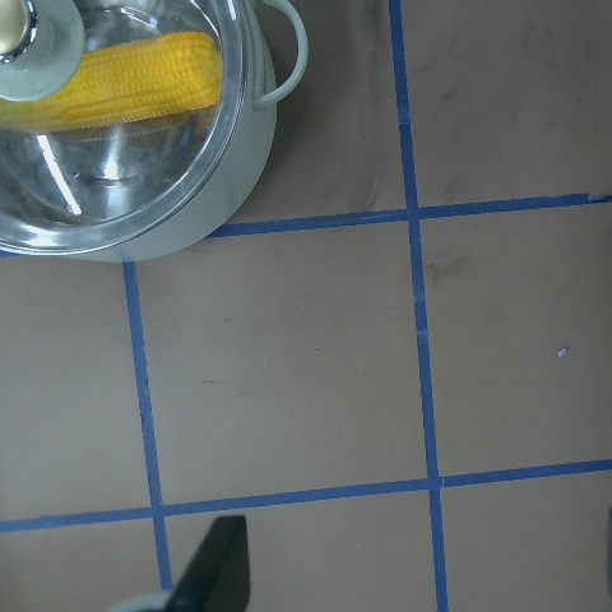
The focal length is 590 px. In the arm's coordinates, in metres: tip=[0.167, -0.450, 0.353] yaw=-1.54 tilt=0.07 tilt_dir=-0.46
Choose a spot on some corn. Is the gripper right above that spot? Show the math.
Corn: pixel (109, 83)
Where the gripper would land: (380, 361)
Offset right in the picture ≈ -0.183 m
Offset up in the picture ≈ 0.205 m
Picture right, in the arm's axes = (cos(yaw), sin(yaw)) = (cos(-1.54), sin(-1.54)) = (0.031, -1.000)
Picture up, in the arm's axes = (-sin(yaw), cos(yaw)) = (1.000, 0.031)
Move = offset right × picture right + offset up × picture up = -0.183 × (0.031, -1.000) + 0.205 × (1.000, 0.031) = (0.199, 0.189) m
Goal = tip + move = (0.167, -0.450) + (0.199, 0.189) = (0.366, -0.261) m
Length of the move = √(0.199² + 0.189²) = 0.274 m
Lined up (within 0.02 m)? 0.274 ≥ 0.02, so no
